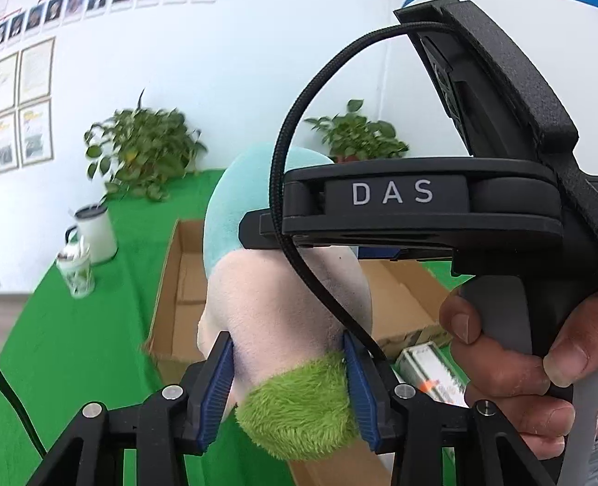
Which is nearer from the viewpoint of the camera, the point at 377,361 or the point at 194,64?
the point at 377,361

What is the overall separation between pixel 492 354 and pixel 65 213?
6.200 feet

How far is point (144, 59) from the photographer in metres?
0.968

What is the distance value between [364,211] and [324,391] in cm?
7.7

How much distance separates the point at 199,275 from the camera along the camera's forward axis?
22.93 inches

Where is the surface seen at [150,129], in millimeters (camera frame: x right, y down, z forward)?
(-654, -517, 1077)

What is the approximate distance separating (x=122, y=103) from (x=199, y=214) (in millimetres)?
815

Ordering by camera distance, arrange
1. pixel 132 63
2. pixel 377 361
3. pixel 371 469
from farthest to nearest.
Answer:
1. pixel 132 63
2. pixel 371 469
3. pixel 377 361

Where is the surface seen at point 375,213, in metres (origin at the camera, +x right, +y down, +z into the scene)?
(0.019, -0.007, 0.069)

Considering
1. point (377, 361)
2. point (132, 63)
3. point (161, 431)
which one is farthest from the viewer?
point (132, 63)

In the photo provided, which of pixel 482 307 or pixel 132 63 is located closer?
pixel 482 307

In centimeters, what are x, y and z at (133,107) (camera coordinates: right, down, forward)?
(-77.1, -65.9, 107.1)

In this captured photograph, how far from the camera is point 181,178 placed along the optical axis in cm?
117.4

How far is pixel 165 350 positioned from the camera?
0.363 m

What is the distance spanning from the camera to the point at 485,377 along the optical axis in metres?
0.116

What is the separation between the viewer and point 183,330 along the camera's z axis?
0.442 m

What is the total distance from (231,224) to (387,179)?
92 millimetres

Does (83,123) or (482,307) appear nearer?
(482,307)

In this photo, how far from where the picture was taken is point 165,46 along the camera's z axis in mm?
957

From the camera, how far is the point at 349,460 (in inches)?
10.90

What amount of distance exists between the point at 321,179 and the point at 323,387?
82 mm

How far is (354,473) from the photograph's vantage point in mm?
260

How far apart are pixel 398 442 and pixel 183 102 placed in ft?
4.485
